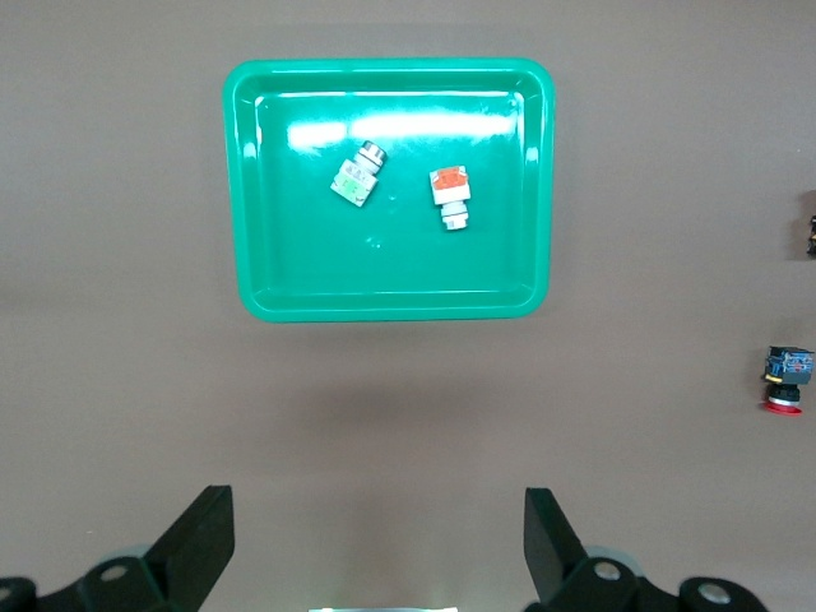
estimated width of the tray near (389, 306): 332 mm.
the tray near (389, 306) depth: 536 mm.
